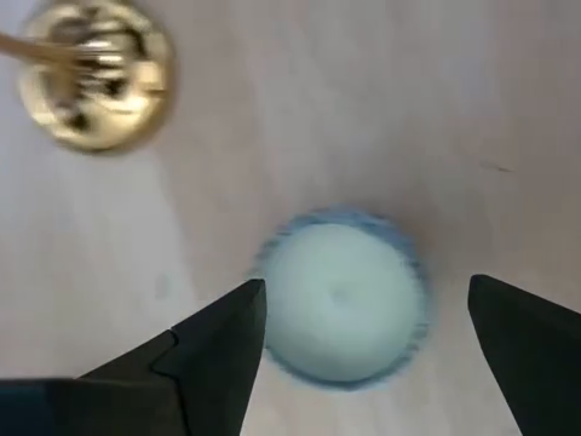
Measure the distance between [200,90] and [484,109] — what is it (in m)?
0.113

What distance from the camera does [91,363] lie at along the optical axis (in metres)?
0.194

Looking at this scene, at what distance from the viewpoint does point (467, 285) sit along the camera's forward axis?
5.85 inches

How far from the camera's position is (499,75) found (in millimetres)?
137

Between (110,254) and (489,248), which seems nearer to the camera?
(489,248)

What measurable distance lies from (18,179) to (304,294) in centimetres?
14.8

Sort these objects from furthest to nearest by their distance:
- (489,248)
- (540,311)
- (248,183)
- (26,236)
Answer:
(26,236) → (248,183) → (489,248) → (540,311)

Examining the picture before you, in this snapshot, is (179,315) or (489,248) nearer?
(489,248)

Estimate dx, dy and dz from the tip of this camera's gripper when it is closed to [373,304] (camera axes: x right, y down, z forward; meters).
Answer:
(0.007, 0.009, 0.020)

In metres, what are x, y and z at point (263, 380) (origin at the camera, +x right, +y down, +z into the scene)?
(-0.012, 0.072, 0.174)

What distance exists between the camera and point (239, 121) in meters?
0.163

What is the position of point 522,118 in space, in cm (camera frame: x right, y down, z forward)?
(8.6, -3.7, 13.7)

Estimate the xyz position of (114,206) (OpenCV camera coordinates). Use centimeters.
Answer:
(-7.7, -0.5, 18.1)

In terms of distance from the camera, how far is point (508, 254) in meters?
0.143

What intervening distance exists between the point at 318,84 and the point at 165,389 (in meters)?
0.126

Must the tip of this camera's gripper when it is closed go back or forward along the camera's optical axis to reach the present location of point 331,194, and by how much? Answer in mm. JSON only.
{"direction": "forward", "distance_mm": 49}

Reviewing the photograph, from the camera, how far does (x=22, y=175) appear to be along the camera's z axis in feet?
0.623

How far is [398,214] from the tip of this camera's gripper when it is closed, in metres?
0.054

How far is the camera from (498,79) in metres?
0.137

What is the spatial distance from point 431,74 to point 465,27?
0.80 inches

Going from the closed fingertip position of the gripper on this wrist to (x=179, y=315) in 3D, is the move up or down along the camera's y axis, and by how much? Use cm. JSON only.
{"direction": "down", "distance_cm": 2.4}

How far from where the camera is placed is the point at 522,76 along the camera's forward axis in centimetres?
13.5

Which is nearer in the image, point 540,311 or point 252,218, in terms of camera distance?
point 540,311

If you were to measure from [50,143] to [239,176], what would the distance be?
0.089m

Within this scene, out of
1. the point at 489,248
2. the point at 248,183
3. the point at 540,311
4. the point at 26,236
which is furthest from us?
the point at 26,236

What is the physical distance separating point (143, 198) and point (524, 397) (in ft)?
0.518

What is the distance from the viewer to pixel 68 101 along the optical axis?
171 mm
